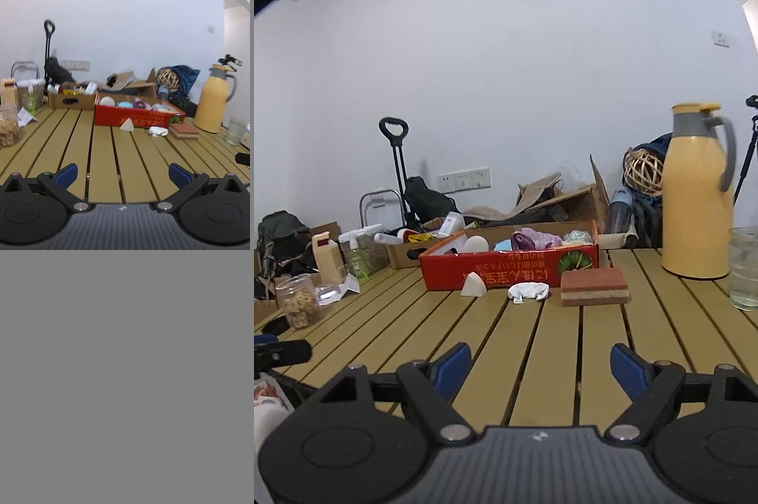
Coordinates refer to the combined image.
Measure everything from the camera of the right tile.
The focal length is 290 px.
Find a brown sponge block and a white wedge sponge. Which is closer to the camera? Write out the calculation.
Brown sponge block: pixel (594, 287), depth ~ 40.2 cm
White wedge sponge: pixel (472, 289), depth ~ 48.0 cm
Depths: 40.2 < 48.0
Closer to the camera: brown sponge block
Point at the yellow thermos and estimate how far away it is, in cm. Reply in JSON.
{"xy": [696, 190], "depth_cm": 40.6}
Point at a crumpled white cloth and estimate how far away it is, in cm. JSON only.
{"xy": [528, 291], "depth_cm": 46.3}
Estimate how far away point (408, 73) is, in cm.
103.9
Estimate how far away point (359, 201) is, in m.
1.293
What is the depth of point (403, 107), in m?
1.107
